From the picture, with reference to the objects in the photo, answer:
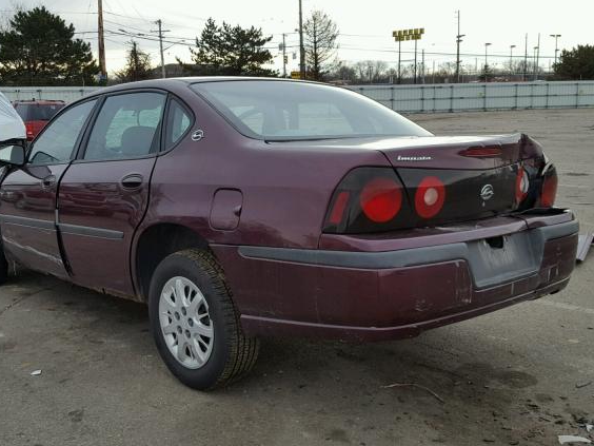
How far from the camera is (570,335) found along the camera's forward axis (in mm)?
3860

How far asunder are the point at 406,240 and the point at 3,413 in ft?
6.84

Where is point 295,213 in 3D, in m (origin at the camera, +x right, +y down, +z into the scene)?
(-0.01, -0.04, 2.59)

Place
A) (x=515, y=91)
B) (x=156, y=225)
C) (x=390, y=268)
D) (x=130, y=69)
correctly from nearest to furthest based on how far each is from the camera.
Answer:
(x=390, y=268), (x=156, y=225), (x=515, y=91), (x=130, y=69)

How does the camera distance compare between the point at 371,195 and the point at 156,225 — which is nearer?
the point at 371,195

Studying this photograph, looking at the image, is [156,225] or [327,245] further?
[156,225]

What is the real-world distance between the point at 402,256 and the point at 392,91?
43.0 metres

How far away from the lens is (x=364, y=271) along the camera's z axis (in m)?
2.43

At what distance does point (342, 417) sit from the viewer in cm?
290

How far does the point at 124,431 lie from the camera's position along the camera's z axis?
9.16ft

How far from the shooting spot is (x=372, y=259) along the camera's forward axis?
244 centimetres

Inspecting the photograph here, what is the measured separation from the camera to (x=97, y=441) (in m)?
2.72

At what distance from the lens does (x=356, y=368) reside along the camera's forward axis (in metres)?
3.44

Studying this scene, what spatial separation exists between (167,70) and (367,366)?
72.3m

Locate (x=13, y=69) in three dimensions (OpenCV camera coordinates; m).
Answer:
(-22.55, -12.21, 49.35)

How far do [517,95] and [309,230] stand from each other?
157 feet

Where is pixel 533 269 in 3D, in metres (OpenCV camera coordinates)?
(1.12, 0.22, 2.95)

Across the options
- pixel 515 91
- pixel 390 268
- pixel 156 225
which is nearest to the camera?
pixel 390 268

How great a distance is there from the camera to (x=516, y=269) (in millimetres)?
2867

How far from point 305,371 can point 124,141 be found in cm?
168

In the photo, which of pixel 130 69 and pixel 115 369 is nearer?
pixel 115 369

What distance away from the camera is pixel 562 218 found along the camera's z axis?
317cm

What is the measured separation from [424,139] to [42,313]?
3.05 meters
